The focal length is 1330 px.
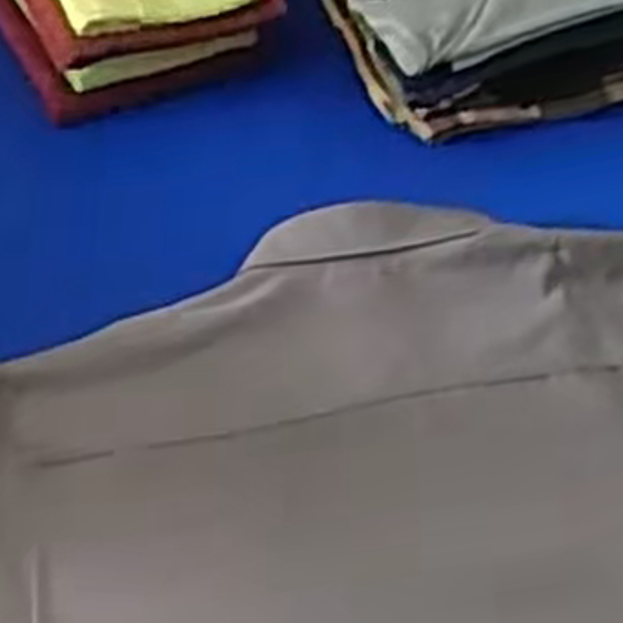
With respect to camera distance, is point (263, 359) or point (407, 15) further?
point (407, 15)

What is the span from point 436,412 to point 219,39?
29.0 centimetres

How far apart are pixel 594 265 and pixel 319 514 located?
222 millimetres

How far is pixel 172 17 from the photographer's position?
79.6cm

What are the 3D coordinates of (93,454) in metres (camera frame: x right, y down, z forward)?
(-0.103, 0.068, 0.627)

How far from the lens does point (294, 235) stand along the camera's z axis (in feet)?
2.393

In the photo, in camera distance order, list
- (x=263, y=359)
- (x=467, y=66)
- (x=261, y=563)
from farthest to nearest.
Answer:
(x=467, y=66)
(x=263, y=359)
(x=261, y=563)

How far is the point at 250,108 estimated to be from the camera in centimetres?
82.9

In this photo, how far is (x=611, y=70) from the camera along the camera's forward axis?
2.681 ft

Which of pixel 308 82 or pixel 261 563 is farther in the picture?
pixel 308 82

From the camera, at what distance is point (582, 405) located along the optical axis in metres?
0.680

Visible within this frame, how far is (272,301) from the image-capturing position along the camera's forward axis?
698mm

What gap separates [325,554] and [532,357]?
16.3 centimetres

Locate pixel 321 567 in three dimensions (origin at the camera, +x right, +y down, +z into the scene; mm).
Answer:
(5, 116, 602)

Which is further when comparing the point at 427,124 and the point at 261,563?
the point at 427,124

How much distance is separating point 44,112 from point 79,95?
0.92 inches

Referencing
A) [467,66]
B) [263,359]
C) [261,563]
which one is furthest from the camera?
[467,66]

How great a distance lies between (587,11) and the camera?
2.521 ft

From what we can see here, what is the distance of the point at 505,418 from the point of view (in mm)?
668

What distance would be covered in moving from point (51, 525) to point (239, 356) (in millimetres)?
128

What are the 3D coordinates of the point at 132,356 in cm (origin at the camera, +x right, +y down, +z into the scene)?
(-8.9, 2.2, 66.0)

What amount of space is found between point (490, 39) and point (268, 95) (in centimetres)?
15.0

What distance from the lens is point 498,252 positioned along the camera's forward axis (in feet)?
2.378
